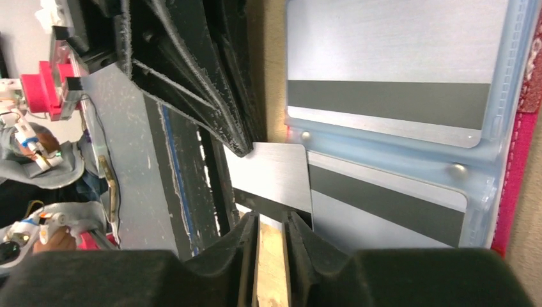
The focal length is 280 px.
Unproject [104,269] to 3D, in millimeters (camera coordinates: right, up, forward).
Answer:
(-21, -13, 33)

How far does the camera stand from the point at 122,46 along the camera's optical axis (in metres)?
0.134

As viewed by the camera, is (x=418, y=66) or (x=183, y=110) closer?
(x=418, y=66)

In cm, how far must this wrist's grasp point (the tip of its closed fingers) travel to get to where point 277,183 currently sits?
1.8

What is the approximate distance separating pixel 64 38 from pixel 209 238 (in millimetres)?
630

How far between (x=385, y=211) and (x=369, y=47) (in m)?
0.062

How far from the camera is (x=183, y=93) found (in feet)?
0.536

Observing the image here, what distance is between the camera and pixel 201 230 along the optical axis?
0.909ft

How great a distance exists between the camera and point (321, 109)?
0.125 meters

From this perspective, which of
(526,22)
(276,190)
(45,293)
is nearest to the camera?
(45,293)

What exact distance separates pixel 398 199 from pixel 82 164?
110.2 cm

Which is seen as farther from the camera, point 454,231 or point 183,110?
point 183,110

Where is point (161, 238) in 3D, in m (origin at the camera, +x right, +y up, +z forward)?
(-0.156, -0.111, 0.376)

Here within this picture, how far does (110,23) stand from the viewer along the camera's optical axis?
0.459ft

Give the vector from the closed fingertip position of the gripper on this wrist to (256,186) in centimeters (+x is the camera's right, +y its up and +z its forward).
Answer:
(-1.1, 0.7, 3.3)

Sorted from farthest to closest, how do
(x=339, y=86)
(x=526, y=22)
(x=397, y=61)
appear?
1. (x=339, y=86)
2. (x=397, y=61)
3. (x=526, y=22)

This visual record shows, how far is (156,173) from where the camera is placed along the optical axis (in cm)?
33.7

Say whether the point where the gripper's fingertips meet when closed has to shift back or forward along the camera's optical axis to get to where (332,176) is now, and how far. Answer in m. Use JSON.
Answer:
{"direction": "back", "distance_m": 0.021}

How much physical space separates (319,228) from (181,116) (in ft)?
0.591

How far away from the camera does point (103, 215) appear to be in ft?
3.163

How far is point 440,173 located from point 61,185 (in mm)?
1154

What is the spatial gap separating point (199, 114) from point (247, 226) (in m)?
0.080

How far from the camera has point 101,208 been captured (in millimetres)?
962

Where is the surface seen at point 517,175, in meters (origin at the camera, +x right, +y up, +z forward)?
(0.073, -0.005, 0.083)

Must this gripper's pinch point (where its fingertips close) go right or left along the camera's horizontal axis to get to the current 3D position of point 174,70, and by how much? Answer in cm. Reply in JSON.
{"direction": "left", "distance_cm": 5.2}

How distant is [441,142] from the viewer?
0.285 ft
